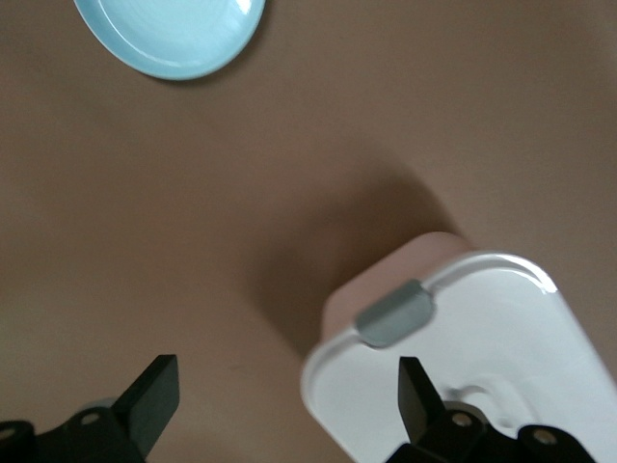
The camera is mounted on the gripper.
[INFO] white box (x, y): <481, 367>
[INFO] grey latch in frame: True
